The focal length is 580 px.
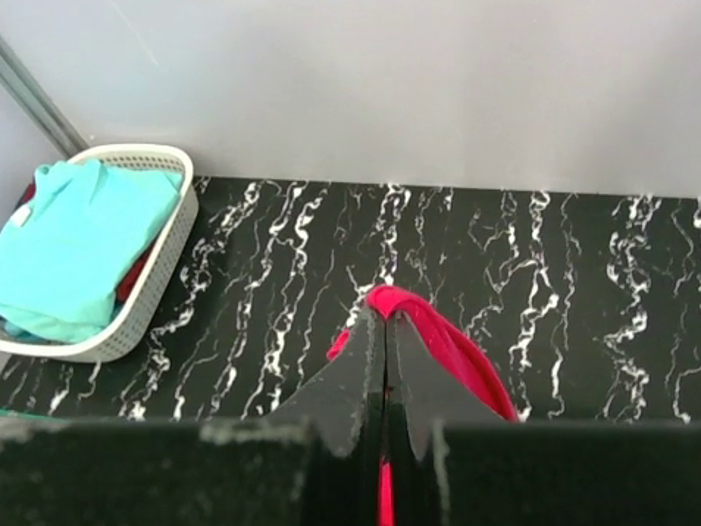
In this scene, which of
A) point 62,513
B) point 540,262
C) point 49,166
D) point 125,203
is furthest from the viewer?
point 49,166

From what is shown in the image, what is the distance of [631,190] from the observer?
0.786 meters

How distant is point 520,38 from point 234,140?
17.88 inches

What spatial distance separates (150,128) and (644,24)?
2.303 ft

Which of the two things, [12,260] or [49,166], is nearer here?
[12,260]

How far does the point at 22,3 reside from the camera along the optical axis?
746 mm

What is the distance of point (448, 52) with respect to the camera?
0.664 meters

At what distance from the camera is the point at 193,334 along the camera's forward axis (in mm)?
815

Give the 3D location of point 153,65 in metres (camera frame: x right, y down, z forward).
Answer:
(-0.266, -0.268, 0.788)

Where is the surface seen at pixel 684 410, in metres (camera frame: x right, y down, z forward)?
(0.374, 0.166, 0.622)

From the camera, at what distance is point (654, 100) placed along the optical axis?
653 mm

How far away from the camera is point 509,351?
27.74 inches

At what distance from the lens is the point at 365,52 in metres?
0.691

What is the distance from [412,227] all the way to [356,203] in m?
0.101

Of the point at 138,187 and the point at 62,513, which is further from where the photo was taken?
the point at 138,187

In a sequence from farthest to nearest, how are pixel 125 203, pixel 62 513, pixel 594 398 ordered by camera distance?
pixel 125 203, pixel 594 398, pixel 62 513

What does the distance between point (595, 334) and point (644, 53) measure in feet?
1.090

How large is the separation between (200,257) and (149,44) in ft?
1.009

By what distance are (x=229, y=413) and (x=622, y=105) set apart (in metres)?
0.615

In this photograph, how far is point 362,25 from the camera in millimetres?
659

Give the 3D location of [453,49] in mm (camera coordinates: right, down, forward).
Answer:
(120, -250, 658)

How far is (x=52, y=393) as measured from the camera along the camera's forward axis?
0.808 meters

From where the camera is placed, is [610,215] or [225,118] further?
[225,118]
